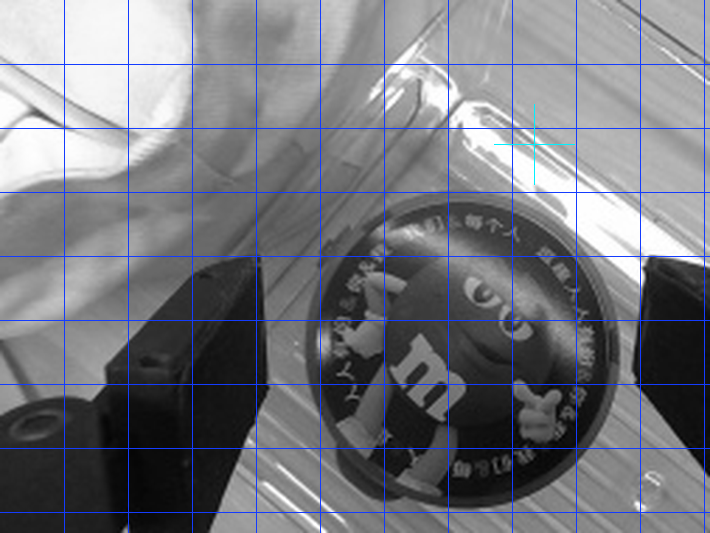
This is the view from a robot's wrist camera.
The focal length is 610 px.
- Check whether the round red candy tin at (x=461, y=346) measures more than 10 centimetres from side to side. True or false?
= False.
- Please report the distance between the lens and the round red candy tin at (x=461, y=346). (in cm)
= 12.1
